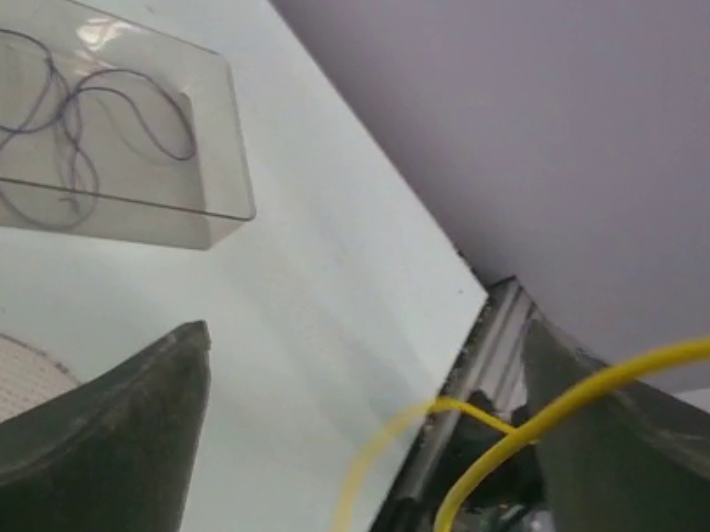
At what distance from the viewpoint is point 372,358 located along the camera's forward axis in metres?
0.657

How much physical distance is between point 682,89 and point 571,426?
0.683 m

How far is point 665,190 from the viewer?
751 mm

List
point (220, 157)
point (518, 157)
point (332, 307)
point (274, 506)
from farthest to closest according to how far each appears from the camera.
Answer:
point (518, 157) → point (332, 307) → point (220, 157) → point (274, 506)

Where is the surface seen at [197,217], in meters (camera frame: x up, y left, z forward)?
(0.037, 0.118, 0.514)

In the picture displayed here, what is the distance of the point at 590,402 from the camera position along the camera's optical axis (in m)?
0.105

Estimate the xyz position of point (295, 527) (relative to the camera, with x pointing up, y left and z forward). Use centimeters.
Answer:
(-19.9, 4.5, 52.2)

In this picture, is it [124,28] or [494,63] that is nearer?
[124,28]

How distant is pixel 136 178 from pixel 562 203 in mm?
503

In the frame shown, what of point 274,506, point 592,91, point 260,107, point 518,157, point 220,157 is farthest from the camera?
point 518,157

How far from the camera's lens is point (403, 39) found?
2.614ft

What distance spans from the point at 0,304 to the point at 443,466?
0.409 m

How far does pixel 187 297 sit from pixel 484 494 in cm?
32.0

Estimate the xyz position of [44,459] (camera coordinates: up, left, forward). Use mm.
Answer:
(-22, 35, 78)

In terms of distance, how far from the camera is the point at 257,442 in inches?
20.73

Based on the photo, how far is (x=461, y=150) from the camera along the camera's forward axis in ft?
2.750

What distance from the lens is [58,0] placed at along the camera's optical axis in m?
0.492

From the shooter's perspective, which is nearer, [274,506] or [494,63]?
[274,506]

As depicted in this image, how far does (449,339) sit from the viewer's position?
0.756 m

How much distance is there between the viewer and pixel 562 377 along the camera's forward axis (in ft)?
0.397

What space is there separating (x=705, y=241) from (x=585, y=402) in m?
0.747

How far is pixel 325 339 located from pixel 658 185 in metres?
0.420
